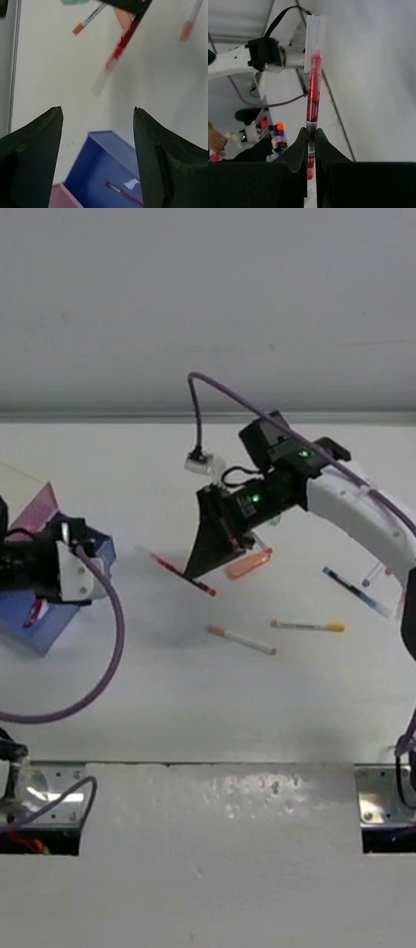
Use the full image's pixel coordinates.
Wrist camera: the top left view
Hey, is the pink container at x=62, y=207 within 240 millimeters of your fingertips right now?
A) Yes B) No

B

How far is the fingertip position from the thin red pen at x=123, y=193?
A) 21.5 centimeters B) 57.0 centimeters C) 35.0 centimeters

C

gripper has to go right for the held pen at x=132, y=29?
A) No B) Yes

B

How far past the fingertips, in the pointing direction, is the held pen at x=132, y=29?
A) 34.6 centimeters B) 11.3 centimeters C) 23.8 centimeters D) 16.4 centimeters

B

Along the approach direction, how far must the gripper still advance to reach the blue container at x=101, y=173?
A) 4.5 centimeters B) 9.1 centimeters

B

